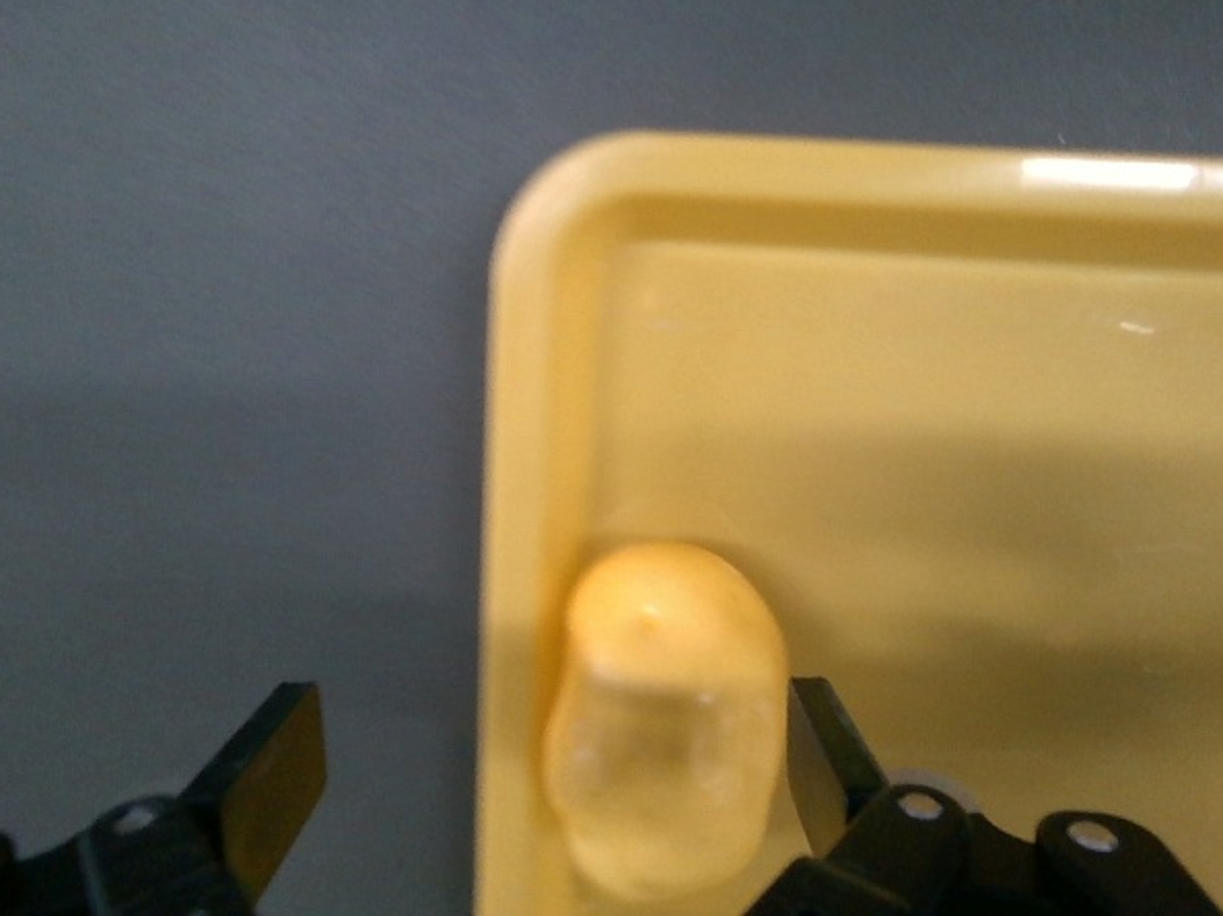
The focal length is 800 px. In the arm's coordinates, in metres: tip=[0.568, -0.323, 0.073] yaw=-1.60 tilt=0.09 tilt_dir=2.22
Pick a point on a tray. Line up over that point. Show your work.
Tray: pixel (937, 385)
Where the gripper would land: (578, 651)
Gap right in the image ≈ 0.098 m
Gap up in the image ≈ 0.065 m
Image right, in the arm's axes = (cos(yaw), sin(yaw)) = (cos(-1.60), sin(-1.60)) = (-0.029, -1.000)
Image up, in the arm's axes = (-sin(yaw), cos(yaw)) = (1.000, -0.029)
Move = gap right × image right + gap up × image up = 0.098 × (-0.029, -1.000) + 0.065 × (1.000, -0.029) = (0.062, -0.100) m
New position = tip + move = (0.568, -0.323) + (0.062, -0.100) = (0.630, -0.423) m
Length of the move = √(0.062² + (-0.100)²) = 0.118 m
Already lined up (within 0.02 m)? 0.118 ≥ 0.02, so no
